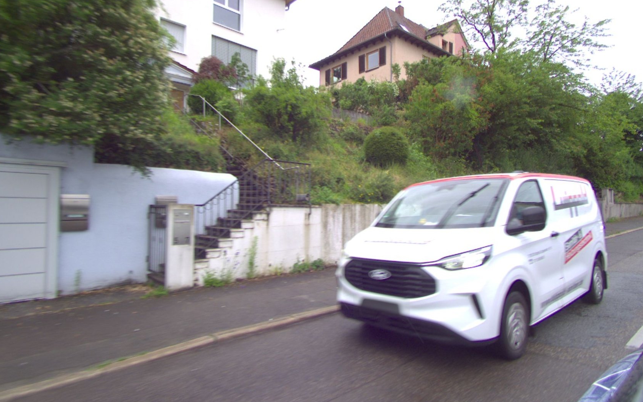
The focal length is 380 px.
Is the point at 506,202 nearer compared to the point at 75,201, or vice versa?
the point at 506,202

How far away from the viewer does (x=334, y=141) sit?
14034 millimetres

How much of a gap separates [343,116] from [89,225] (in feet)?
36.6

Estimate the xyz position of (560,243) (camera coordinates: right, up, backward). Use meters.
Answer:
(2.91, -0.49, -4.82)

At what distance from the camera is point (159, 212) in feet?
22.5

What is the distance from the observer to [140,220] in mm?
7180

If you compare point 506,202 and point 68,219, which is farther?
point 68,219

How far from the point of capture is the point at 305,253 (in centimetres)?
849

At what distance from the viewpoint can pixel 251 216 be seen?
7.60 metres

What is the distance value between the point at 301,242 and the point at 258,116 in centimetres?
663

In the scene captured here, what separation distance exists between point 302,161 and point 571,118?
20.5m

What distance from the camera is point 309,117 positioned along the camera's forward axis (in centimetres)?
1101

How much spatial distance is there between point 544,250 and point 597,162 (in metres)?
27.7

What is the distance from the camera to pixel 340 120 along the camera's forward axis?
15.2 m

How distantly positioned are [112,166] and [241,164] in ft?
13.6

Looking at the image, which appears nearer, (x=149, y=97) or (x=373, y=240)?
(x=373, y=240)

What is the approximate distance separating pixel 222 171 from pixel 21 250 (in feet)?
16.3

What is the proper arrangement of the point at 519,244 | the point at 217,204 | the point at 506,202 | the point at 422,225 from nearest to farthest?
the point at 519,244
the point at 506,202
the point at 422,225
the point at 217,204

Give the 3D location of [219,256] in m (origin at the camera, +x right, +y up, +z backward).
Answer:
(-1.92, -1.02, -7.09)

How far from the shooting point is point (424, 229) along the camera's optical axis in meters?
4.53

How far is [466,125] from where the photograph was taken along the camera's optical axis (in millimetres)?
14013

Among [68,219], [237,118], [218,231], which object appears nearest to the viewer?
[68,219]

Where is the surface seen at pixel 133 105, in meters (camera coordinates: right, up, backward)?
(-3.29, 1.60, -6.44)
